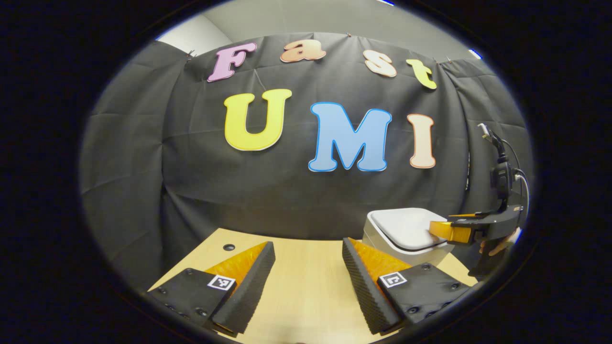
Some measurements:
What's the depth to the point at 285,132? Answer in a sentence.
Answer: Relative to the camera, the point at 285,132 sits at a depth of 0.669 metres.
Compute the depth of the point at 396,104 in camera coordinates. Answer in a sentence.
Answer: In this image, the depth of the point at 396,104 is roughly 0.630 metres.
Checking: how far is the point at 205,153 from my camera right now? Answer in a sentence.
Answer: The point at 205,153 sits 0.686 metres from the camera.
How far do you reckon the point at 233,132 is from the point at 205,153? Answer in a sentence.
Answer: The segment joining the point at 233,132 and the point at 205,153 has a length of 0.211 metres.
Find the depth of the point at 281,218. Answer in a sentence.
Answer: From the lens, the point at 281,218 is about 0.716 metres away.
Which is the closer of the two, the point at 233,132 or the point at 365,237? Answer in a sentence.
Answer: When the point at 233,132 and the point at 365,237 are compared by distance to the camera, the closer is the point at 365,237.
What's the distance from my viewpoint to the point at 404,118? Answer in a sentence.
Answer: The camera sees the point at 404,118 at a depth of 0.636 metres.
